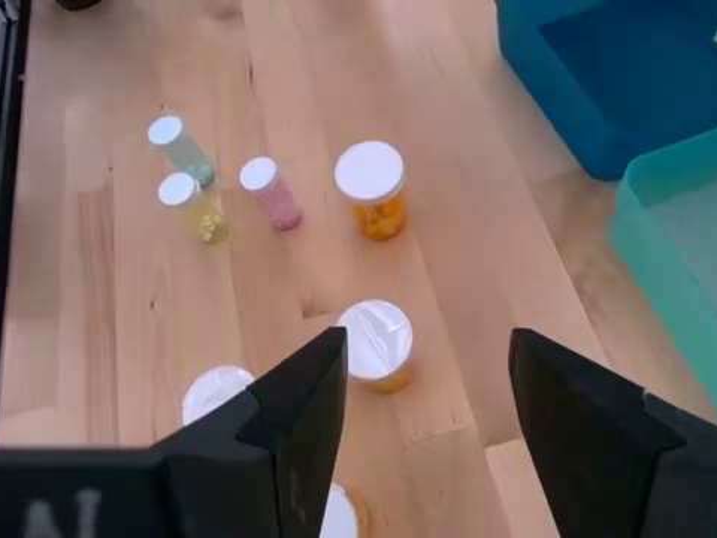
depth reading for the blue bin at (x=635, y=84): 396 millimeters
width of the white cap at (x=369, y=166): 45 millimeters
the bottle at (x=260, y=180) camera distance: 325 millimeters
